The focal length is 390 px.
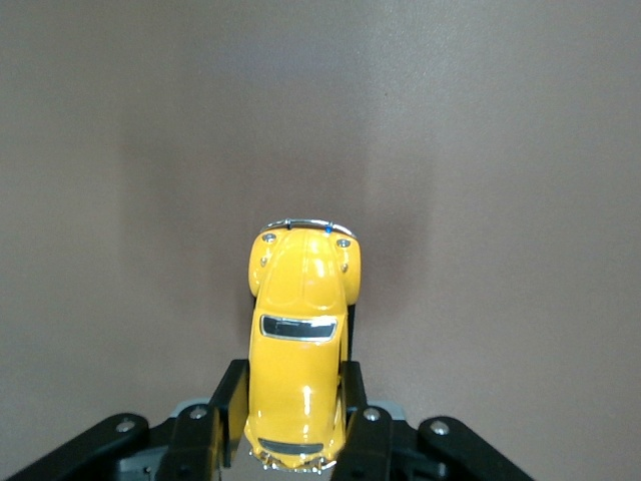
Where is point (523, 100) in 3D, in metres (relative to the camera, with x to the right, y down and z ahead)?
(0.087, -0.061, 0.167)

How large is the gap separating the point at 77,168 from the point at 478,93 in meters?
0.185

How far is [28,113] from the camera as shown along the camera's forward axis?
0.585 ft

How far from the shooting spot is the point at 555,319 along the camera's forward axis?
17.4 centimetres

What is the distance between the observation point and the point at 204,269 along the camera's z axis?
0.592 ft

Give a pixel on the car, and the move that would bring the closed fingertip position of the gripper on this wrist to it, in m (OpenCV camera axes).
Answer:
(301, 340), offset (0.003, -0.023, -0.020)

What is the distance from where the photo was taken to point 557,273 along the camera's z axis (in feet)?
0.565

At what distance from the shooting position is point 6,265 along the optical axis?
185 mm

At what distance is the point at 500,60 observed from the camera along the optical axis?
0.544ft

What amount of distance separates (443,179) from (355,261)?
0.180 ft

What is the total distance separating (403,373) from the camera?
18.0 centimetres

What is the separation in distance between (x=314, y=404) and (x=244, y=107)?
0.128 meters

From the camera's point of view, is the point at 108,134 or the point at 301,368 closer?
the point at 301,368

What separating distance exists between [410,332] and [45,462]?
0.450 ft

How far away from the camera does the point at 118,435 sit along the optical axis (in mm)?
104

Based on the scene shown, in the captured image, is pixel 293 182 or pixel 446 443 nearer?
pixel 446 443

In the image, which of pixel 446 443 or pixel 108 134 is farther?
pixel 108 134

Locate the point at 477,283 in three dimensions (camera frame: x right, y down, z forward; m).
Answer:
(0.070, 0.019, 0.174)
